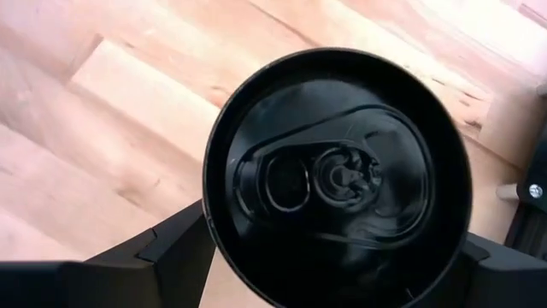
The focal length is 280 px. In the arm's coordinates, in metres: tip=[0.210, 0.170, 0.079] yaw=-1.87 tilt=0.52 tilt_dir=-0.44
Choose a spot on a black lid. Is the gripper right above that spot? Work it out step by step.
Black lid: pixel (337, 175)
Where the gripper would land: (299, 202)
Offset right in the picture: about 0.007 m
Offset up in the picture: about 0.008 m
Picture right, in the arm's axes = (cos(yaw), sin(yaw)) = (cos(-1.87), sin(-1.87)) = (-0.295, -0.956)
Picture up, in the arm's axes = (-sin(yaw), cos(yaw)) = (0.956, -0.295)
Move = offset right * picture right + offset up * picture up = 0.007 * (-0.295, -0.956) + 0.008 * (0.956, -0.295) = (0.006, -0.009) m
Target = tip + move = (0.210, 0.170) + (0.006, -0.009) = (0.216, 0.161) m
Distance to move = sqrt(0.006^2 + (-0.009)^2) = 0.011 m
Lined up (within 0.02 m)? 0.011 < 0.02, so yes
